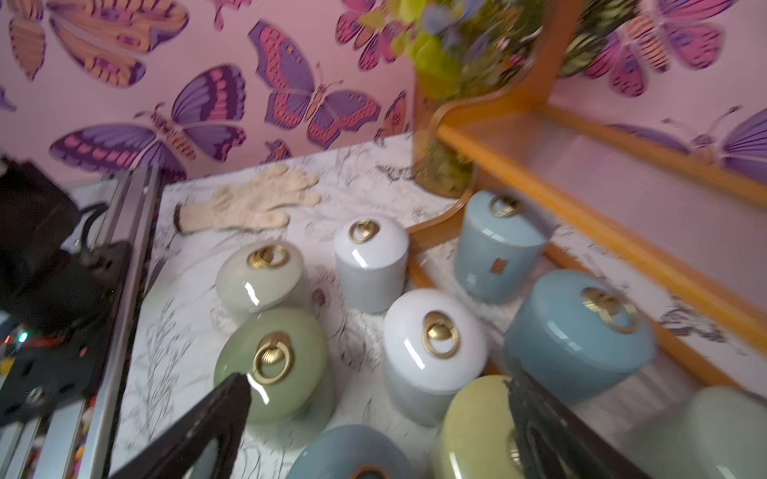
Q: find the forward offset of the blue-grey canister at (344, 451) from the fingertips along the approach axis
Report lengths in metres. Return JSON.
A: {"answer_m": 0.016}
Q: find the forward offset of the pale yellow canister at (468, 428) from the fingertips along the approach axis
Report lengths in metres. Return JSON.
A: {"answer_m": 0.025}
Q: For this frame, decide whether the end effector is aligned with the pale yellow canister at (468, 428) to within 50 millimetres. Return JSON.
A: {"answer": false}
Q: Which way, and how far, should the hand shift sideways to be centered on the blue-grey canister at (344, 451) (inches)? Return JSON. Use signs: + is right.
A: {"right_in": -0.7}
